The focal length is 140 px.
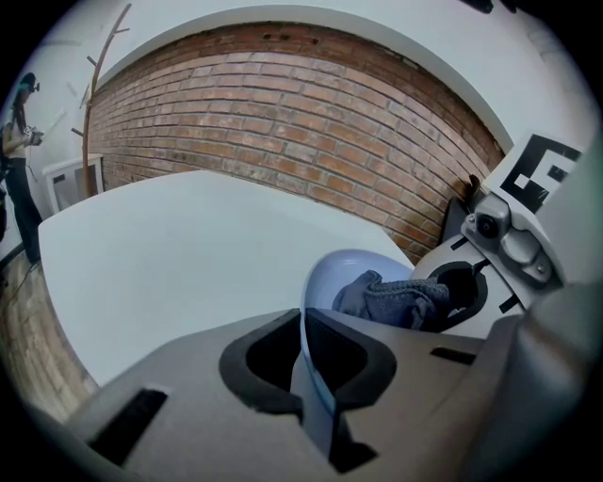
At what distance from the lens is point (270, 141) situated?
1.517 ft

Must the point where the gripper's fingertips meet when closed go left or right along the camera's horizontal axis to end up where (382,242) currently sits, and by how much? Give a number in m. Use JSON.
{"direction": "right", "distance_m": 0.240}

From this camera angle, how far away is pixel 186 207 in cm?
24.2

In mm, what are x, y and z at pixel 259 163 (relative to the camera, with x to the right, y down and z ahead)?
(-166, -300, 503)

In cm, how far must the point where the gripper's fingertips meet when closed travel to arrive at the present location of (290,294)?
6.2

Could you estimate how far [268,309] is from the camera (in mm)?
139

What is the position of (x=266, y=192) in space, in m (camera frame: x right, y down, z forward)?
(-0.126, -0.167, 0.475)

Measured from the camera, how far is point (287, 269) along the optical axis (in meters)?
0.201

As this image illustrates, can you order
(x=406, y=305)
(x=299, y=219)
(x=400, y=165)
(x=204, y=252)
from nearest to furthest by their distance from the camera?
(x=406, y=305)
(x=204, y=252)
(x=299, y=219)
(x=400, y=165)

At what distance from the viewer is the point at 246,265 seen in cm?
18.0

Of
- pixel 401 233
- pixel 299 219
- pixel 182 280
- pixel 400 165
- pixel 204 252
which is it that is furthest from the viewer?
pixel 401 233

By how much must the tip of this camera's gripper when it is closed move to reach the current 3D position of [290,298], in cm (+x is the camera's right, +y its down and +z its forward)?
(-2.1, 1.6, 5.0)

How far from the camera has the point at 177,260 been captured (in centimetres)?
14.1

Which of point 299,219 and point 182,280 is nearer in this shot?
point 182,280

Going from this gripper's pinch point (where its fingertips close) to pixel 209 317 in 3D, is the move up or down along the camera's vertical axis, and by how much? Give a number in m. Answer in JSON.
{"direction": "down", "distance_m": 0.018}

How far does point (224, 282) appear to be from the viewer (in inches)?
5.73

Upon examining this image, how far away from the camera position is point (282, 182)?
53.1 cm

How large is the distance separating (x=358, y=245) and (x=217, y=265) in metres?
0.304

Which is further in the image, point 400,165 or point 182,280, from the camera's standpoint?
point 400,165

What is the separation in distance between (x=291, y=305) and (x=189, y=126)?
818mm

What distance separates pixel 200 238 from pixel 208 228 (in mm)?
34

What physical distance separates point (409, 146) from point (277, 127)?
50.3 centimetres

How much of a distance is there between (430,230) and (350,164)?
1.630 feet

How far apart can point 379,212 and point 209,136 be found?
0.786 metres

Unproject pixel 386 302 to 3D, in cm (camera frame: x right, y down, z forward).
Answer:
(7.0, 5.2, 10.2)

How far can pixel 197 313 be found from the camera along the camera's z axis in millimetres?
105

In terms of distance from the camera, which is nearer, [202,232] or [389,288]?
[389,288]
